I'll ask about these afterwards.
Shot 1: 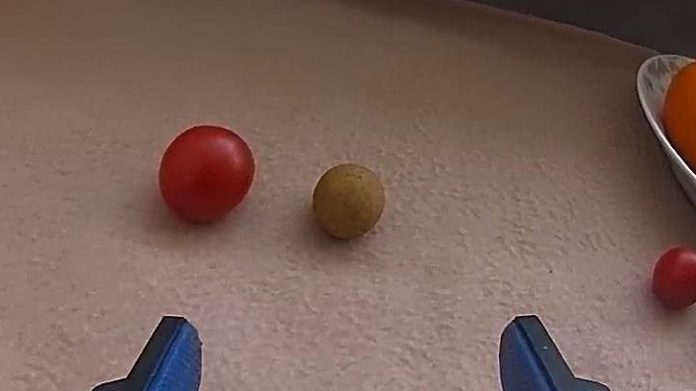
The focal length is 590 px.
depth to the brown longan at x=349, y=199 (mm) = 197
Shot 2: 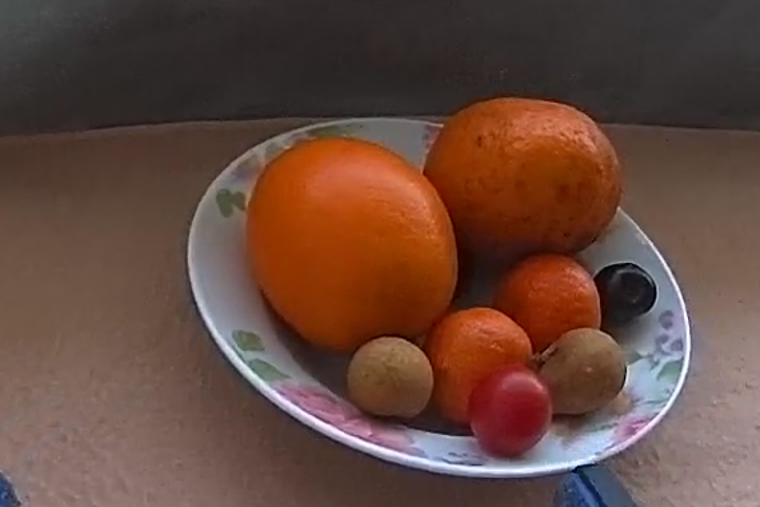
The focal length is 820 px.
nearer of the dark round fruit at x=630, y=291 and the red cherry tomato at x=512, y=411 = red cherry tomato
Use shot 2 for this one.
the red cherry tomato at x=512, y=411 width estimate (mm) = 25
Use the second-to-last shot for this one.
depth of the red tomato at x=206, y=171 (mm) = 187
